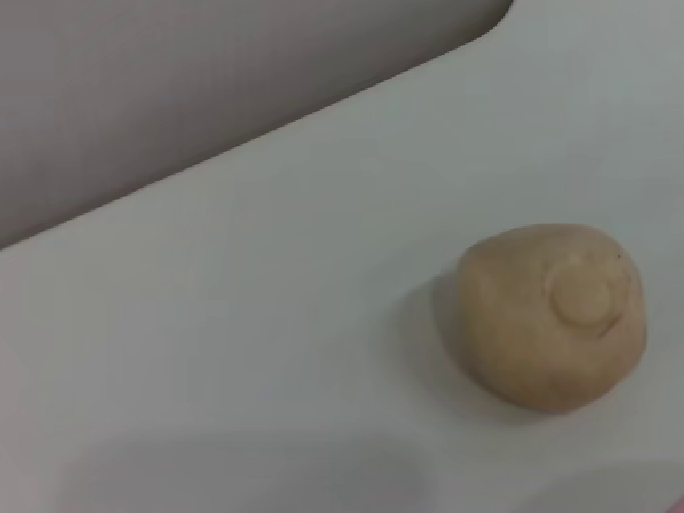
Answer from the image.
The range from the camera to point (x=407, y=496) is 287 mm.
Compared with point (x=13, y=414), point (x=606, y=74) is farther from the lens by 103 mm.
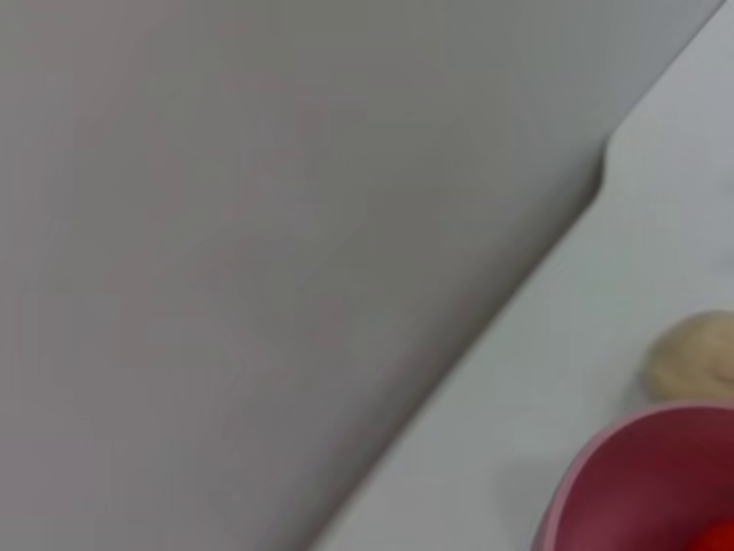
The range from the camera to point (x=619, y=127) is 483 mm.
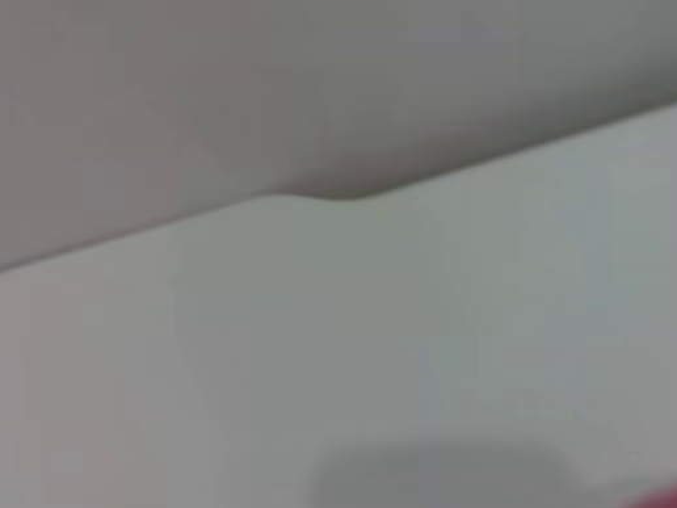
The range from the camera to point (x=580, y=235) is 391 mm.
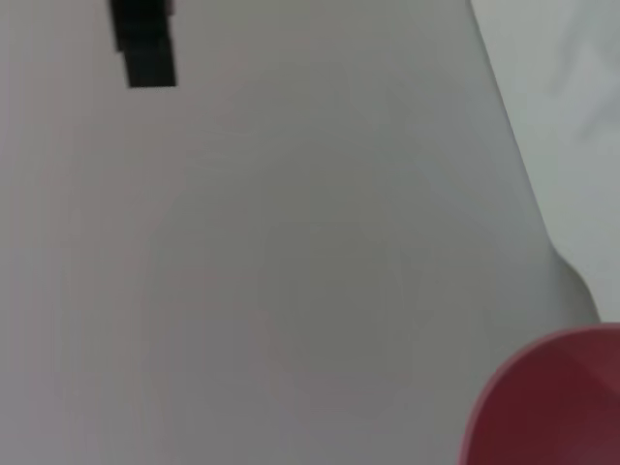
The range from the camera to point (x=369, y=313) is 440 mm.
